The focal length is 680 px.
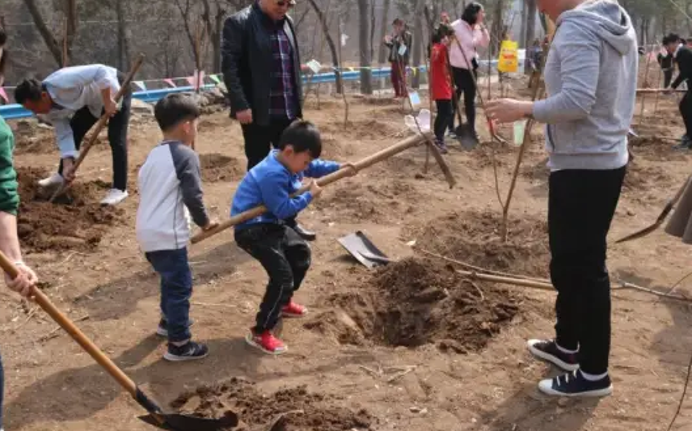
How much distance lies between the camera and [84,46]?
20.1 m

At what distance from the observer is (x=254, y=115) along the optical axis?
4700mm

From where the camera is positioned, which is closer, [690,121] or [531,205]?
[531,205]

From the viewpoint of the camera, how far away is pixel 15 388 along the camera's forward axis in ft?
10.4

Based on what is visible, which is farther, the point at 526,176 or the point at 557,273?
the point at 526,176

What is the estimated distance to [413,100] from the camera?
20.0 ft

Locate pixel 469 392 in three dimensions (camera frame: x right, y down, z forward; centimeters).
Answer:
(56, 80, 309)

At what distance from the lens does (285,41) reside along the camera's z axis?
4.72 metres

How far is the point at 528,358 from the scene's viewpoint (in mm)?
3366

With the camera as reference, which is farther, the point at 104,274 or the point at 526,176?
the point at 526,176

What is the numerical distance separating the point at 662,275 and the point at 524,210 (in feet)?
5.74

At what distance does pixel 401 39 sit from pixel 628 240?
10.1 m

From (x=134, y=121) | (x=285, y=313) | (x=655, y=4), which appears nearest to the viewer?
(x=285, y=313)

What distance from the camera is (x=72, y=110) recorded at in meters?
5.76

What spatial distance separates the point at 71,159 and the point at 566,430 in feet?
15.6

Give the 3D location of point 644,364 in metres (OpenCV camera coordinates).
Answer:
(1.48, 0.74, 3.35)

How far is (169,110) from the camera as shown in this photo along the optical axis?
3247 millimetres

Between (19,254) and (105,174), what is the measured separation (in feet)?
17.1

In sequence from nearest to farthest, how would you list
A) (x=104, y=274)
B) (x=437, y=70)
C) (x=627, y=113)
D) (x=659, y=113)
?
(x=627, y=113)
(x=104, y=274)
(x=437, y=70)
(x=659, y=113)

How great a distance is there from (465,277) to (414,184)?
2910mm

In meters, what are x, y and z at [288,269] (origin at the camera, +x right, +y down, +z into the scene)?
(-0.29, 0.27, 3.47)

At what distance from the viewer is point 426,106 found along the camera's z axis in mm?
14432

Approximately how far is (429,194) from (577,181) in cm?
403
